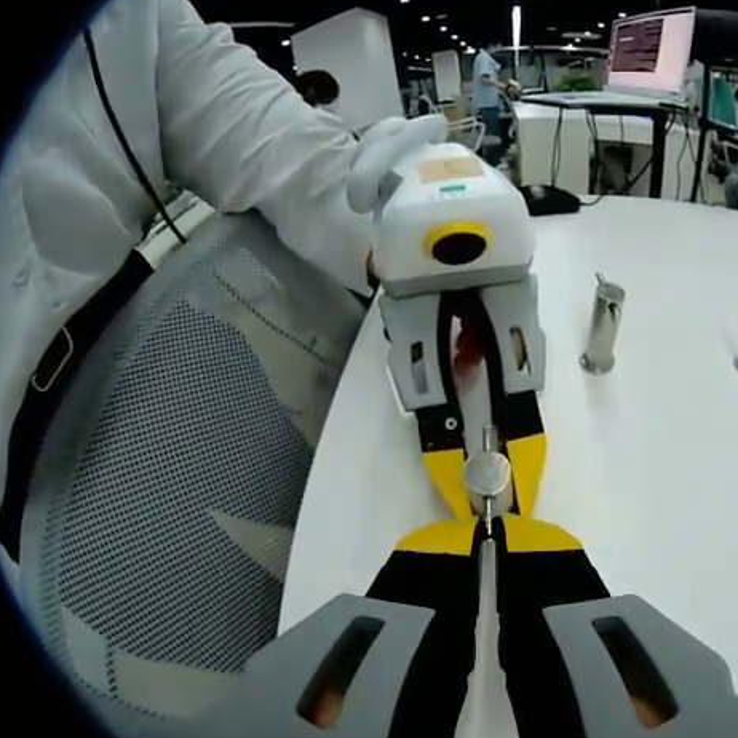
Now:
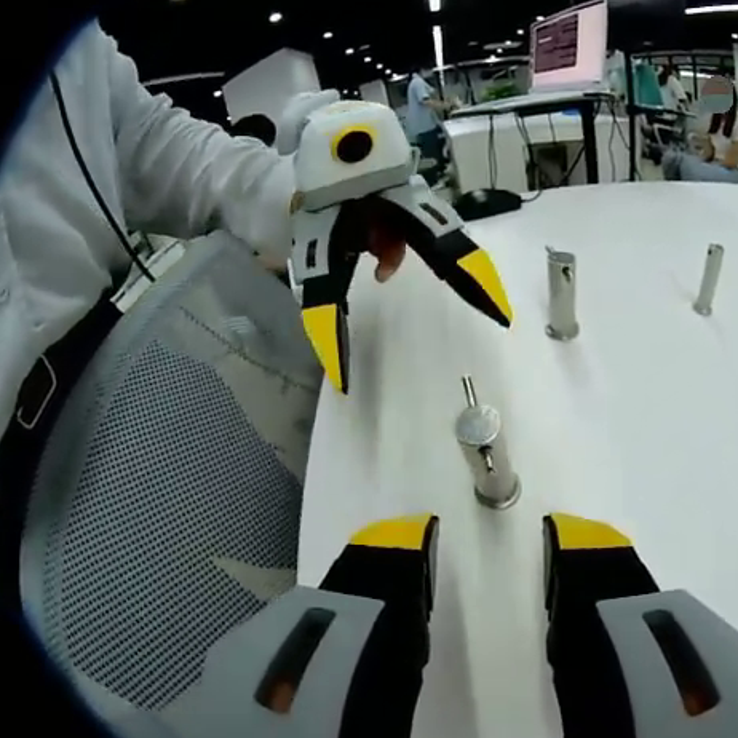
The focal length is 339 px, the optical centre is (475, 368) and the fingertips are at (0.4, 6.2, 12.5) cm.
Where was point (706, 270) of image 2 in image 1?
out of view
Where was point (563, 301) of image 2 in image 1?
[603, 334]
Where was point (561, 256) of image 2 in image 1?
[610, 289]
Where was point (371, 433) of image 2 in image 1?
[387, 426]
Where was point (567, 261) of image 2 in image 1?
[616, 296]
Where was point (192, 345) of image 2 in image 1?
[218, 305]
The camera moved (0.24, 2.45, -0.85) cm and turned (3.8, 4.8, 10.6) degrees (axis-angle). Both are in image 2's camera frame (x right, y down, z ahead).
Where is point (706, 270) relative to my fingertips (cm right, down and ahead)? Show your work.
Same point in image 1: out of view, so can't triangulate
Depth by eye ~ 21.8 cm
Right of the camera ~ 18.6 cm
Down from the camera ~ -7.9 cm
Offset = (right, down, depth) - fingertips = (18.6, -7.9, 21.8) - (0.4, 6.2, 12.5) = (18.2, -14.1, 9.3) cm
Between the fingers? no
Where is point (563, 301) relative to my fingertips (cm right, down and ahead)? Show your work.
Same point in image 1: (603, 334)
Lens distortion: small
With the camera's turn undone = (603, 334) rotated by (-3.8, -4.8, -10.6) degrees = (565, 337)
Parallax in y = 337 - 301 = 36 px
Pixels from centre = 337 - 368 = -31 px
Depth = (focal length * move down - pixels from centre * move ahead) / parallax = (339 * 2.45 - (-31) * (-0.85)) / 36 = (830.55 - 26.35) / 36 = 804.2 / 36 = 22.3 cm
Right of the camera ~ 6.0 cm
Down from the camera ~ -4.7 cm
Offset = (right, down, depth) - fingertips = (6.0, -4.7, 22.3) - (0.4, 6.2, 12.5) = (5.6, -10.9, 9.8) cm
Between the fingers? no
